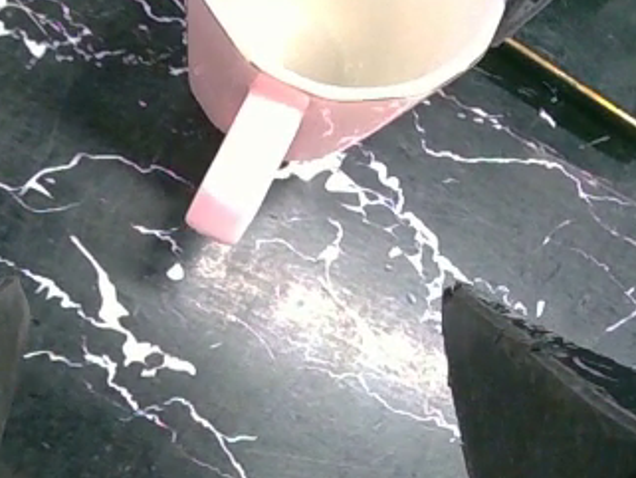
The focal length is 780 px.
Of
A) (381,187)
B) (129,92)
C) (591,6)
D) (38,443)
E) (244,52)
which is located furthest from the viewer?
(591,6)

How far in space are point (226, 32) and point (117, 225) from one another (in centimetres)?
11.8

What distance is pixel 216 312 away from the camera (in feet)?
0.914

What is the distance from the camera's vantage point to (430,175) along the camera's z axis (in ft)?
1.008

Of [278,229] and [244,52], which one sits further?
[278,229]

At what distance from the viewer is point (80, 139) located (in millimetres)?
273

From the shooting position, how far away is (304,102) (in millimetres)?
182

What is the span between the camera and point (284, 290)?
28.6cm

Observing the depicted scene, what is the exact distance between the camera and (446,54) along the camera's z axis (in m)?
0.192

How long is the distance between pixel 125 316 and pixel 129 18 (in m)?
0.112

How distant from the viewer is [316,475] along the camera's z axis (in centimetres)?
28.1

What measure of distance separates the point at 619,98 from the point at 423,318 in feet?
0.413

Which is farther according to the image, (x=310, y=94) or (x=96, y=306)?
(x=96, y=306)

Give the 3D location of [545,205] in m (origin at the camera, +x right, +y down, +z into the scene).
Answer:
(0.090, -0.014, 0.319)

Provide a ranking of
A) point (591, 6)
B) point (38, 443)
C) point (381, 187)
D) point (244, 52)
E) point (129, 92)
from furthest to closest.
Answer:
1. point (591, 6)
2. point (381, 187)
3. point (129, 92)
4. point (38, 443)
5. point (244, 52)

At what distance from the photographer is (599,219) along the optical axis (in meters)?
0.324

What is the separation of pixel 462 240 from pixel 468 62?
12.8cm

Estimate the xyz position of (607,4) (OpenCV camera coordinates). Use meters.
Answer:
(0.121, -0.099, 0.334)

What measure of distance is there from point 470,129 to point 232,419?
0.146 meters

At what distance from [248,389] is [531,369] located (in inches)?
7.18

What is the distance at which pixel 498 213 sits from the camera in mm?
313

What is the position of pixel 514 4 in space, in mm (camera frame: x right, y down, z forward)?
(48, -58, 195)
